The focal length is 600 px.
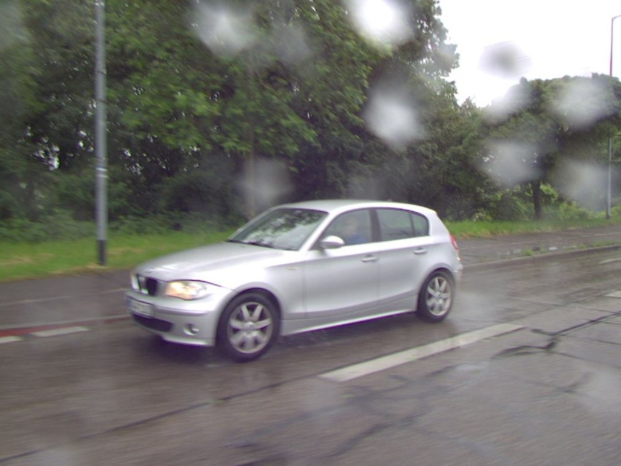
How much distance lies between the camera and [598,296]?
344 inches

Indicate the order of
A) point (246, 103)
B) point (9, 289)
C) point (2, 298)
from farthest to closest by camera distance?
point (246, 103), point (9, 289), point (2, 298)

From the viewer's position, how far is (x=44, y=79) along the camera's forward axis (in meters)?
19.8

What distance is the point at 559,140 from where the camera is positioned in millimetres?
22263

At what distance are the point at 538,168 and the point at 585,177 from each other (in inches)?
200

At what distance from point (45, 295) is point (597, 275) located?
30.1ft

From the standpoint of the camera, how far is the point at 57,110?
59.7 ft

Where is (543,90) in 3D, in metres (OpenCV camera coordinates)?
(8.44, -4.94, 21.44)

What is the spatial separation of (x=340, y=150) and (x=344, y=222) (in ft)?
42.1

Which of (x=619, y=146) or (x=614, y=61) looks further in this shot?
(x=619, y=146)

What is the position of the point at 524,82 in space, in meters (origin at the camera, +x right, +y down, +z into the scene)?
(7.93, -5.38, 21.98)

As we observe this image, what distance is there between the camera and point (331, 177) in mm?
19100

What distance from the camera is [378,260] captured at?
21.4 ft

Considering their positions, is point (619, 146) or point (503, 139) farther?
point (619, 146)

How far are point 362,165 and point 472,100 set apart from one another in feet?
39.0

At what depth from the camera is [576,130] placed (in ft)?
72.6

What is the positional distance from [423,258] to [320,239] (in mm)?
1434

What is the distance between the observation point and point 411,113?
24345 millimetres

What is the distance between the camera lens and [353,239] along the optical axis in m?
6.94

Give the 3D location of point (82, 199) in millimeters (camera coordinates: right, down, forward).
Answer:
(-6364, -908, 16622)

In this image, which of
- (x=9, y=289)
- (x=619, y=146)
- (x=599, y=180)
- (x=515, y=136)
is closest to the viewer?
(x=9, y=289)

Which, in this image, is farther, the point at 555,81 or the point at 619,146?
the point at 619,146

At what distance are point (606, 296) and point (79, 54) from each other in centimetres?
1773
